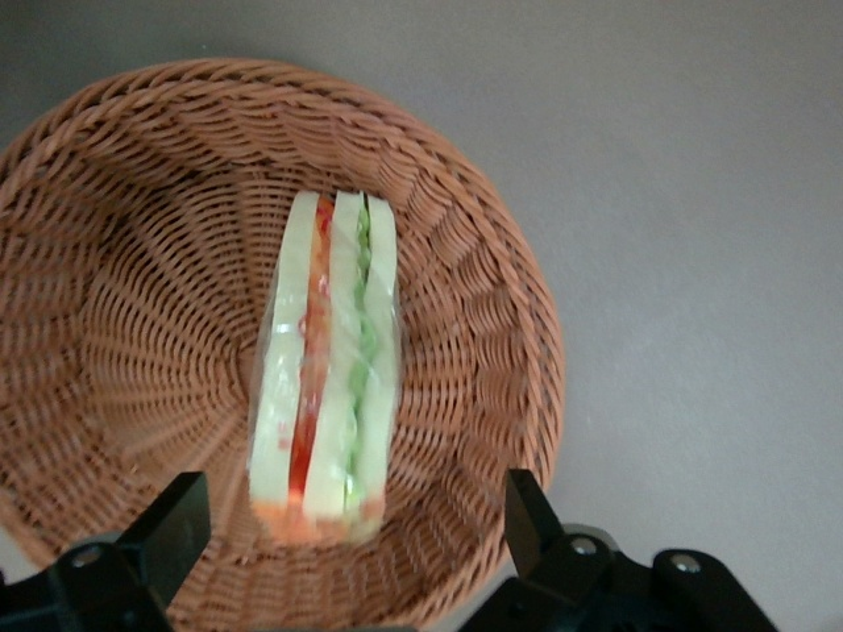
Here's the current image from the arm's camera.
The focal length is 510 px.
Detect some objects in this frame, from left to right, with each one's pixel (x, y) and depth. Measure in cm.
brown wicker basket: [142, 215], 25.6 cm
wrapped sandwich: [326, 377], 18.5 cm

